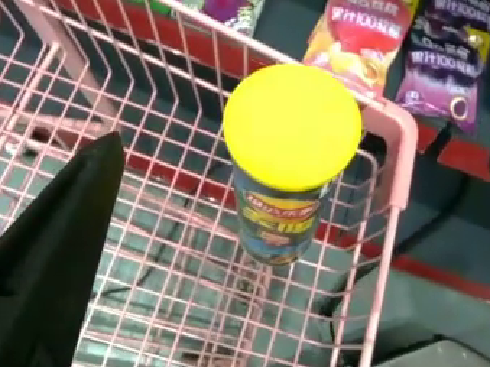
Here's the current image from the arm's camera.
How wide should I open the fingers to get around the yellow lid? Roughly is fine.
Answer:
Approx. 68 millimeters.
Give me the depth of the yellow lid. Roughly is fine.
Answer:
Approx. 239 millimeters.
